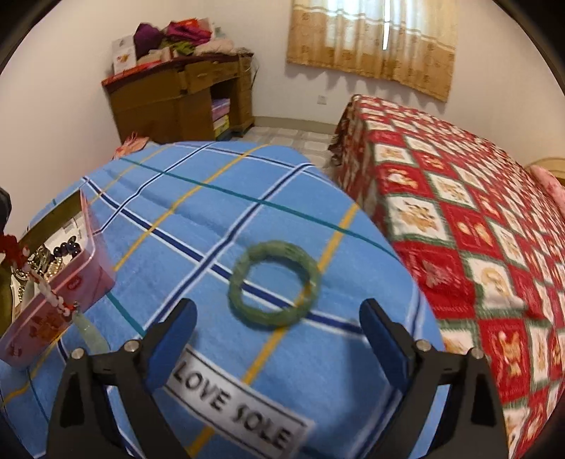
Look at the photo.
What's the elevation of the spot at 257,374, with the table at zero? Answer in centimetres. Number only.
0.0
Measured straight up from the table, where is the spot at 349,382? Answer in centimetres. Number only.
1.6
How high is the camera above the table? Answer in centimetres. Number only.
13.8
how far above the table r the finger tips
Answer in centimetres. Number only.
1.5
